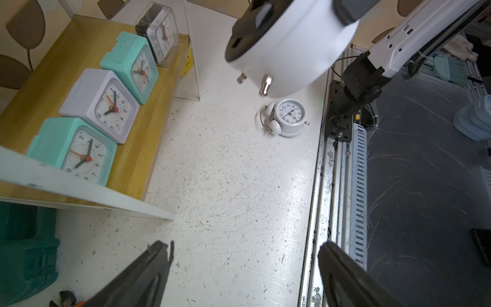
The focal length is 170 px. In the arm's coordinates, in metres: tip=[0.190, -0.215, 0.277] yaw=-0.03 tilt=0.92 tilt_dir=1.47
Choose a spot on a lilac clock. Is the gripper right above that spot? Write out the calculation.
Lilac clock: at (104, 104)
Going straight down, the gripper lands at: (231, 243)
Offset right in the picture ≈ -0.148 m
Offset up in the picture ≈ 0.129 m
Picture right, in the arm's axes = (cos(yaw), sin(yaw)) = (cos(-0.03), sin(-0.03)) = (1.000, -0.030)
Picture up, in the arm's axes = (-sin(yaw), cos(yaw)) = (0.030, 1.000)
Move = offset right × picture right + offset up × picture up = -0.148 × (1.000, -0.030) + 0.129 × (0.030, 1.000) = (-0.144, 0.133) m
New position = tip + move = (0.190, -0.215) + (-0.144, 0.133) = (0.046, -0.082) m
Distance to move = √((-0.144)² + 0.133²) = 0.196 m
Lined up (within 0.02 m)? 0.196 ≥ 0.02, so no
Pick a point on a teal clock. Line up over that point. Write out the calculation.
Teal clock: at (72, 151)
Going straight down, the gripper lands at: (231, 243)
Offset right in the picture ≈ -0.160 m
Offset up in the picture ≈ 0.075 m
Picture right, in the arm's axes = (cos(yaw), sin(yaw)) = (cos(-0.03), sin(-0.03)) = (1.000, -0.030)
Picture up, in the arm's axes = (-sin(yaw), cos(yaw)) = (0.030, 1.000)
Move = offset right × picture right + offset up × picture up = -0.160 × (1.000, -0.030) + 0.075 × (0.030, 1.000) = (-0.158, 0.080) m
New position = tip + move = (0.190, -0.215) + (-0.158, 0.080) = (0.032, -0.135) m
Distance to move = √((-0.158)² + 0.080²) = 0.177 m
Lined up already (within 0.02 m)? 0.177 ≥ 0.02, so no
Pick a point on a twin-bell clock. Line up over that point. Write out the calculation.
Twin-bell clock: at (290, 114)
Going straight down, the gripper lands at: (231, 243)
Offset right in the picture ≈ 0.138 m
Offset up in the picture ≈ 0.270 m
Picture right, in the arm's axes = (cos(yaw), sin(yaw)) = (cos(-0.03), sin(-0.03)) = (1.000, -0.030)
Picture up, in the arm's axes = (-sin(yaw), cos(yaw)) = (0.030, 1.000)
Move = offset right × picture right + offset up × picture up = 0.138 × (1.000, -0.030) + 0.270 × (0.030, 1.000) = (0.146, 0.266) m
New position = tip + move = (0.190, -0.215) + (0.146, 0.266) = (0.336, 0.051) m
Distance to move = √(0.146² + 0.266²) = 0.303 m
Lined up already (within 0.02 m)? 0.303 ≥ 0.02, so no
